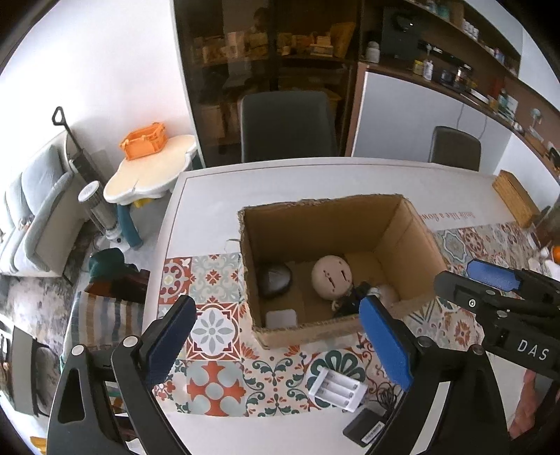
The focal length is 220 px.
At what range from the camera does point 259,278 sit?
0.330 metres

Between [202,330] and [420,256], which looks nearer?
[420,256]

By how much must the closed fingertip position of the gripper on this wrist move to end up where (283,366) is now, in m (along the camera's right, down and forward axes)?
(0.008, 0.155, 0.148)

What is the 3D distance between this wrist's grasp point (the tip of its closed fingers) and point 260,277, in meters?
0.204

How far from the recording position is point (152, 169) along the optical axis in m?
1.031

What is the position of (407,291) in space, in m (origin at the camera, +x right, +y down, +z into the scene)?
(0.203, 0.084, 0.286)

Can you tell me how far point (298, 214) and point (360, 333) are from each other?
0.211 meters

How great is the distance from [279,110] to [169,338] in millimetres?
855

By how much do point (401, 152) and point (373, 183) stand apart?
0.778 meters

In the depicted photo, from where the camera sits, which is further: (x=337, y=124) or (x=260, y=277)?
(x=337, y=124)

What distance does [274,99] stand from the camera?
2.339ft

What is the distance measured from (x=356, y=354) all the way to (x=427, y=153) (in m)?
1.301

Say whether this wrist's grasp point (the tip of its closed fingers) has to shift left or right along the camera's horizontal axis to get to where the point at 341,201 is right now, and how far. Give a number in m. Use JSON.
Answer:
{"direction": "right", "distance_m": 0.083}

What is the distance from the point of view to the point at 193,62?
2.324 feet

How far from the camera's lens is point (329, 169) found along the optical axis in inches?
21.97

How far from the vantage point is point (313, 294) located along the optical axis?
33.6 cm

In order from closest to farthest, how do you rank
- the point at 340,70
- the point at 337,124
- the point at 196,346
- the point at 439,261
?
the point at 439,261, the point at 196,346, the point at 340,70, the point at 337,124

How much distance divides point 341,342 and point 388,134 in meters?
1.094

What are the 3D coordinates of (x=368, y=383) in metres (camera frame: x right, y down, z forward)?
(0.138, 0.221, 0.251)

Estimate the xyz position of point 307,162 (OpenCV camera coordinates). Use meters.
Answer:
(0.084, -0.213, 0.575)

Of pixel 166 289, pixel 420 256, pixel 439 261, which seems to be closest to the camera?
pixel 439 261

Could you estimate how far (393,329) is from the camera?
0.077m

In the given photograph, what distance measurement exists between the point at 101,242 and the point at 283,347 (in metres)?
1.762

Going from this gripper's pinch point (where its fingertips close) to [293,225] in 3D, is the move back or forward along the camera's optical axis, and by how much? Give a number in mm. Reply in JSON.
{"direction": "forward", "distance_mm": 161}

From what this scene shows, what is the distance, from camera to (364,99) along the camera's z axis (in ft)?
2.654

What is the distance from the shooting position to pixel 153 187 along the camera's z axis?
93.8 centimetres
